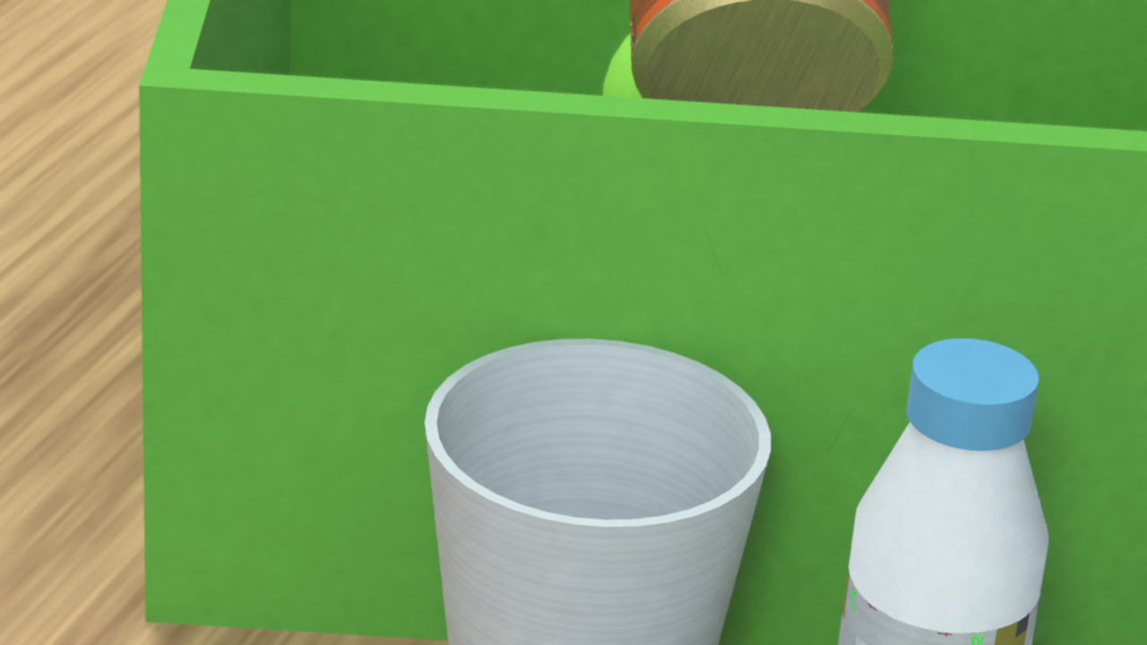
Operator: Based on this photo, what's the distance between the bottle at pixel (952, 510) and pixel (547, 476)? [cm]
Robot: 14 centimeters.
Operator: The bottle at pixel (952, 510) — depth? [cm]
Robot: 73 centimeters.
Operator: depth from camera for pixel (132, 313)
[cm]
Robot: 101 centimeters.
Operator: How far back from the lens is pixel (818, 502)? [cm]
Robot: 84 centimeters.
